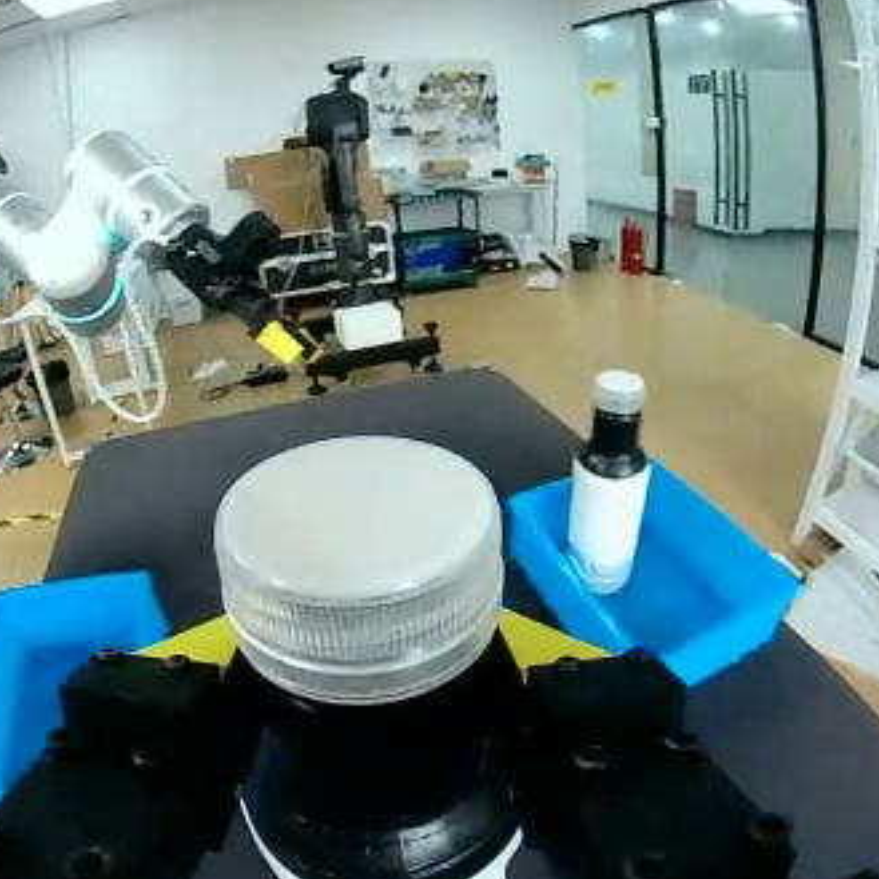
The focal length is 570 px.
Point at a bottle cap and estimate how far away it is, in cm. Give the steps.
Pixel: (356, 541)
Opposite edges: (220, 571), (500, 571)
Size in pixels = 500 - 220 = 280 px
True size: about 4.2 cm
Distance from the camera = focal length * true size / size in pixels = 570 * 4.2 / 280 = 8.6 cm
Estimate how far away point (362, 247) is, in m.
2.670
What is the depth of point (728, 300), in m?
3.556
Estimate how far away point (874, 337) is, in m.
2.197
